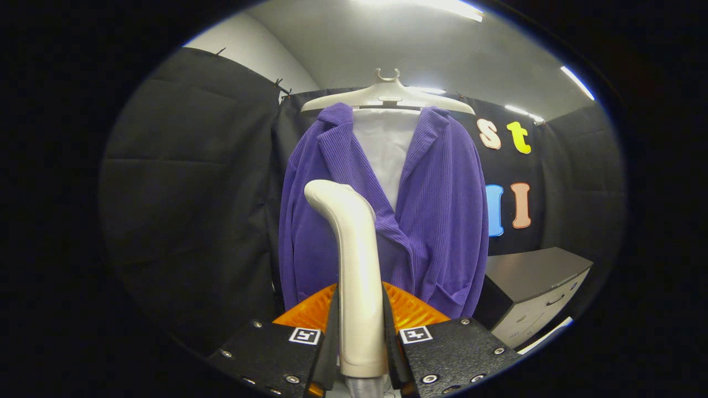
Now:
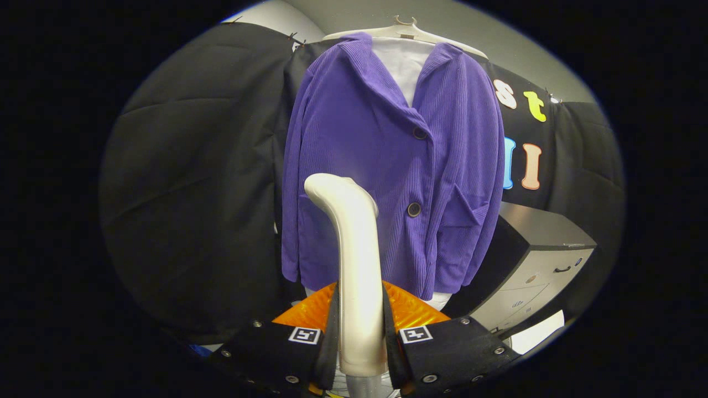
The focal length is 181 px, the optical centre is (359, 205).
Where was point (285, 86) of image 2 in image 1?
[273, 149]
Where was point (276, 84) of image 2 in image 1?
[265, 146]
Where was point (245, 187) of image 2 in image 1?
[242, 254]
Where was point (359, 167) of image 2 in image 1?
hidden
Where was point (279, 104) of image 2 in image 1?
[269, 168]
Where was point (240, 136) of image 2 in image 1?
[233, 203]
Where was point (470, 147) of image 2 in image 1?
[453, 238]
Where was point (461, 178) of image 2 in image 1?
[442, 271]
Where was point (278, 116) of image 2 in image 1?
[269, 182]
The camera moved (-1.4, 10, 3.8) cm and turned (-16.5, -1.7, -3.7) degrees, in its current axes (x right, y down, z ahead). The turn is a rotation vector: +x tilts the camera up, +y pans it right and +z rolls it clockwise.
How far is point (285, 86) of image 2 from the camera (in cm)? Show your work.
In image 1: (273, 149)
Lens distortion: too large to triangulate
Estimated depth ≈ 63.0 cm
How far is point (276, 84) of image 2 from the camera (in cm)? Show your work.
In image 1: (265, 146)
Lens distortion: too large to triangulate
Estimated depth ≈ 60.0 cm
